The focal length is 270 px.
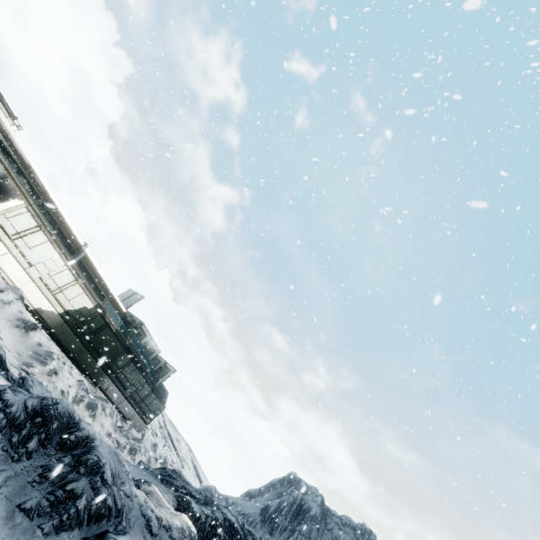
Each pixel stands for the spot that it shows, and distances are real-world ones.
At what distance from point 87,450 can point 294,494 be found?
34493mm

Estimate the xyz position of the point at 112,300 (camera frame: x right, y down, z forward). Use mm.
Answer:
(-12093, 2367, 20750)

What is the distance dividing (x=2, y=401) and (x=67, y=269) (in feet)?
49.5

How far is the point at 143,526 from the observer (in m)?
4.55

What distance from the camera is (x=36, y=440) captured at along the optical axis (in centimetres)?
395

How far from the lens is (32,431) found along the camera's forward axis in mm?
3979

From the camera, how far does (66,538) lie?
342 cm

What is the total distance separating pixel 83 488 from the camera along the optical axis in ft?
13.1

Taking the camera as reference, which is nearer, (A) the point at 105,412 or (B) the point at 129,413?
(A) the point at 105,412

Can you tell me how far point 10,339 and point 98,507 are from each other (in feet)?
34.8

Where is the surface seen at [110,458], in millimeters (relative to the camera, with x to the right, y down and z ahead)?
(-2903, 3424, 4902)

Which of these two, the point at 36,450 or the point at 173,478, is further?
the point at 173,478

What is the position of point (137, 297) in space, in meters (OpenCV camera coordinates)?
(-12.75, 2.65, 26.08)

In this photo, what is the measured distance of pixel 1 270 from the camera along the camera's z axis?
1412 centimetres

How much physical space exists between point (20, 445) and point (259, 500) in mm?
37042

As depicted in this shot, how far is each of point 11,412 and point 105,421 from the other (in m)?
14.5

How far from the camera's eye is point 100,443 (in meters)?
4.99

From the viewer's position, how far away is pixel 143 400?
70.4ft

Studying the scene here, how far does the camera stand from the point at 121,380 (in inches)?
782

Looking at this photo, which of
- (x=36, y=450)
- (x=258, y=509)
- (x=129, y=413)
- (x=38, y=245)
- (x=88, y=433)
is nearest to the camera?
(x=36, y=450)

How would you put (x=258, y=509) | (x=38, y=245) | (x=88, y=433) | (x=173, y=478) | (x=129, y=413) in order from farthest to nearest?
(x=258, y=509) > (x=129, y=413) > (x=173, y=478) > (x=38, y=245) > (x=88, y=433)

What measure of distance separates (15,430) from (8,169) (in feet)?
52.1

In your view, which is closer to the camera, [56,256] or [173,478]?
[56,256]
